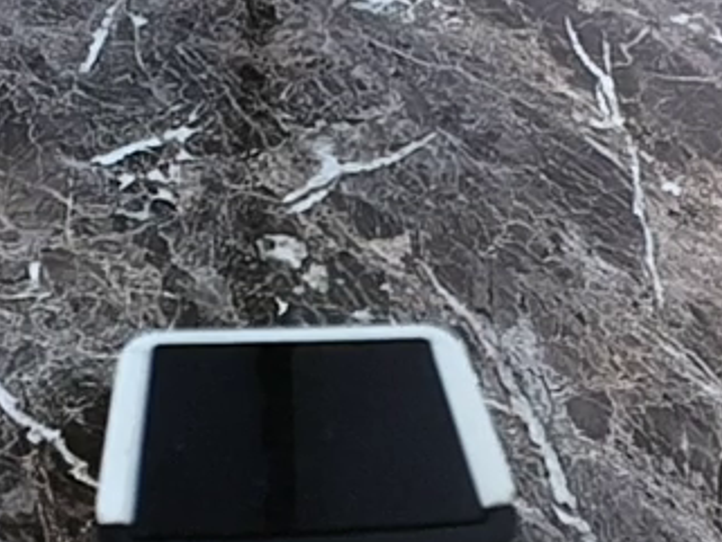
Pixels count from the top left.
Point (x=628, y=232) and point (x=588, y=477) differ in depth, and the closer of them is point (x=588, y=477).
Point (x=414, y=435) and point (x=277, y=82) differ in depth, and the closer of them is point (x=414, y=435).
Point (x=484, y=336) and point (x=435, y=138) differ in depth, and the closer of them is point (x=484, y=336).
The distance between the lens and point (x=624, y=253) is 27.2 cm.
